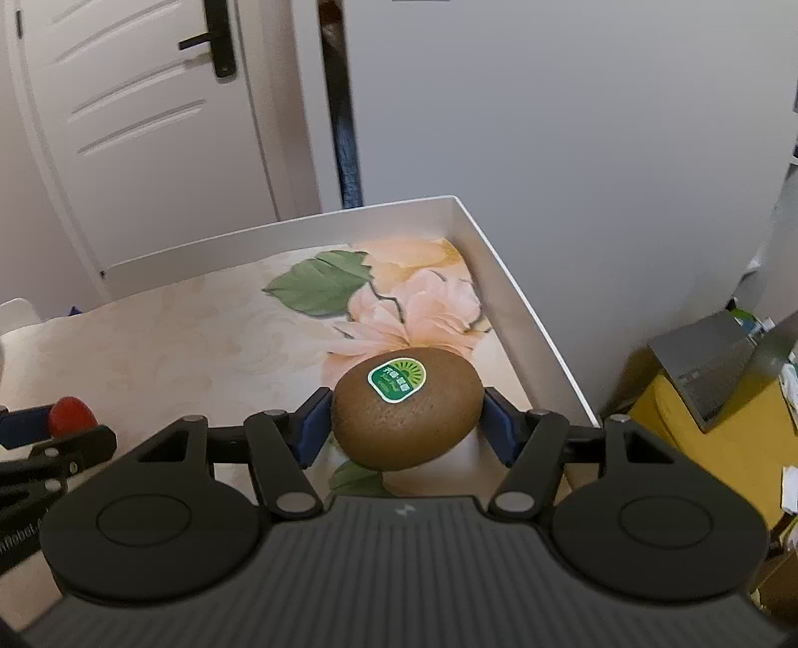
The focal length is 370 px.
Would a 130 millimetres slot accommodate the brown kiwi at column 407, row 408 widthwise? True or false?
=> True
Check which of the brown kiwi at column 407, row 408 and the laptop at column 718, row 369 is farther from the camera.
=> laptop
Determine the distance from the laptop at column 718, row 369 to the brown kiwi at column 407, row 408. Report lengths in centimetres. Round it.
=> 71
